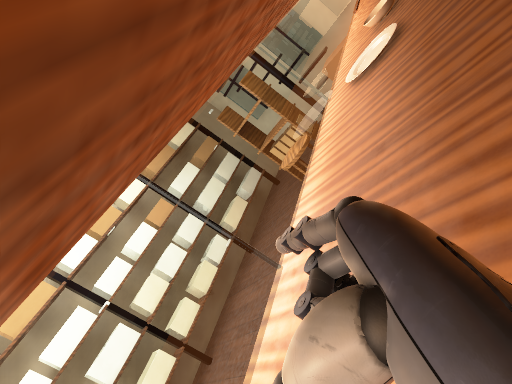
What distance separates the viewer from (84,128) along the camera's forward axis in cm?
22.0

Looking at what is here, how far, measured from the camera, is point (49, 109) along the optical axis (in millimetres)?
165

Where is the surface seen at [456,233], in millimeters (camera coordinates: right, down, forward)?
(245, 51, 372)

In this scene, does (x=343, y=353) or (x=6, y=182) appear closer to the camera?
(x=343, y=353)

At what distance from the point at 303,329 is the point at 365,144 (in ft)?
2.39

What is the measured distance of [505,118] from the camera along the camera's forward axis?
415 mm

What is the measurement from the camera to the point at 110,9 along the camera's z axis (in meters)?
0.16

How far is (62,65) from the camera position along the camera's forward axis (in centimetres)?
15.1

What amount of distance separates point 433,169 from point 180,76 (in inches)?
15.83

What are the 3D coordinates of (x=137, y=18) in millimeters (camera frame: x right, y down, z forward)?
(-74, -108, 189)

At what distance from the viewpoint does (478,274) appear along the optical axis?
0.08m

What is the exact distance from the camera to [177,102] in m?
0.45

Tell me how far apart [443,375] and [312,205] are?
0.76 metres

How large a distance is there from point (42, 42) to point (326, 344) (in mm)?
161

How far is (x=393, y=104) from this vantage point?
29.92 inches

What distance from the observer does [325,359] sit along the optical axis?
0.09 meters

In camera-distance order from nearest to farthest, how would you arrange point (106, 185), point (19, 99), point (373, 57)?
point (19, 99) → point (106, 185) → point (373, 57)

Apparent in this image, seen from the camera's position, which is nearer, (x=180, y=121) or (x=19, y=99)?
(x=19, y=99)

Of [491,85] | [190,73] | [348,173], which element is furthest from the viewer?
[348,173]

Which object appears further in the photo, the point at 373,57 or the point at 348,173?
the point at 373,57

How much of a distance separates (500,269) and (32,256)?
1.510 feet

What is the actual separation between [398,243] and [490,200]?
350 mm

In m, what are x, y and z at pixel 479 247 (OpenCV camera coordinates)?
(0.246, 0.061, 0.335)
